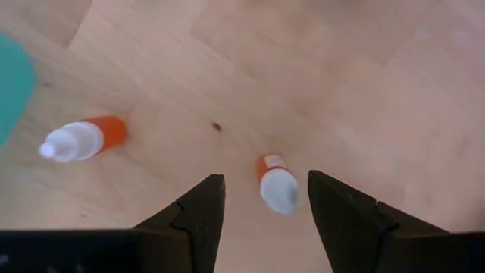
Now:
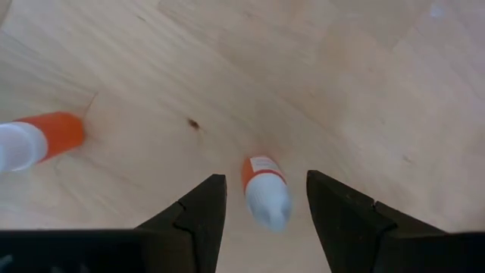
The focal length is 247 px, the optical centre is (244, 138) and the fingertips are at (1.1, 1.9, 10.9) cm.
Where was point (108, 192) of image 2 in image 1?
[142, 185]
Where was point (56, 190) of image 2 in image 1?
[99, 182]
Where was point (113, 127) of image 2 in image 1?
[150, 129]
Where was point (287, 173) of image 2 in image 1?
[295, 169]
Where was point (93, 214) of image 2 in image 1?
[128, 203]
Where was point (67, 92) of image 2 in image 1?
[114, 99]
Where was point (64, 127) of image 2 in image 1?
[111, 128]
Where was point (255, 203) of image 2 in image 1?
[267, 194]
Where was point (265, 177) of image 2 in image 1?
[277, 172]
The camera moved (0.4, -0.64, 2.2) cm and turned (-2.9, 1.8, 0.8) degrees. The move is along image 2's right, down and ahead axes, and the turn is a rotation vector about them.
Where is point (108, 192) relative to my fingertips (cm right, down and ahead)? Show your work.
Match in image 1: (142, 185)
Lens distortion: small
With the camera's turn undone = (142, 185) rotated by (2.9, -1.8, -0.8) degrees = (134, 174)
Shift in x = 134 - 108 = 26 px
Pixels from centre = 134 - 244 = -110 px
Depth = (focal length × move right - pixels from centre × move ahead) / shift = (247 × 0.4 - (-110) × 2.2) / 26 = (98.8 - (-242)) / 26 = 340.8 / 26 = 13.1 cm
Right of the camera = (x - centre x) × depth / focal length = (108 - 244) × 13.1 / 247 = -7.2 cm
Down from the camera = (y - centre y) × depth / focal length = (192 - 138) × 13.1 / 247 = 2.9 cm
From the fingertips = (right, down, depth) - fingertips = (-7.2, 2.9, 13.1) - (1.1, 1.9, 10.9) = (-8.3, 1.0, 2.2) cm
Is that point where the fingertips would close? no
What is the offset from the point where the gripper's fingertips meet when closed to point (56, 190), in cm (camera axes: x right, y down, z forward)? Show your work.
Match in image 1: (99, 182)
Lens distortion: small
With the camera's turn undone = (99, 182) rotated by (2.9, -1.8, -0.8) degrees = (90, 172)
Shift in x = 90 - 56 = 34 px
Pixels from centre = 90 - 244 = -154 px
Depth = (focal length × move right - pixels from centre × move ahead) / shift = (247 × 0.4 - (-154) × 2.2) / 34 = (98.8 - (-338.8)) / 34 = 437.6 / 34 = 12.9 cm
Right of the camera = (x - centre x) × depth / focal length = (56 - 244) × 12.9 / 247 = -9.8 cm
Down from the camera = (y - centre y) × depth / focal length = (190 - 138) × 12.9 / 247 = 2.7 cm
From the fingertips = (right, down, depth) - fingertips = (-9.8, 2.7, 12.9) - (1.1, 1.9, 10.9) = (-10.9, 0.8, 2.0) cm
Is that point where the fingertips would close? no
